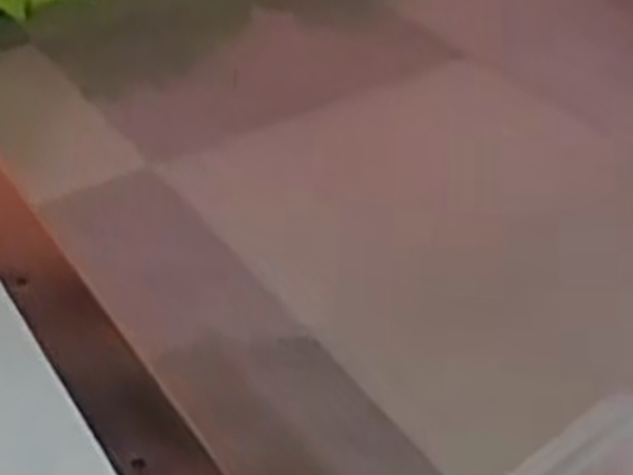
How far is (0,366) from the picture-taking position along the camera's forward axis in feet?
2.319

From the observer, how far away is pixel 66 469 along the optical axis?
64.5 cm

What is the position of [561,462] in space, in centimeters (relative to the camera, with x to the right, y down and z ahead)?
(23.7, 21.8, 124.8)

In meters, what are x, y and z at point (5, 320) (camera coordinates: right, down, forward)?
(-0.184, 0.049, 0.740)

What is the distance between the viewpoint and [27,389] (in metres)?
0.692

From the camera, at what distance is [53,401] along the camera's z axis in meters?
0.684

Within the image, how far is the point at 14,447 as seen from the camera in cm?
66.9

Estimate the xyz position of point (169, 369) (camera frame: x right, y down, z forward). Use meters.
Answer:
(-0.228, 0.204, 1.945)

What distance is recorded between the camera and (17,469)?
65.9cm

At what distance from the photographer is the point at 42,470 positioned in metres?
0.652

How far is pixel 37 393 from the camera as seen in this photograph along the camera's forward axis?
69.0 cm

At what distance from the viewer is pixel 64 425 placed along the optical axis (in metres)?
0.666
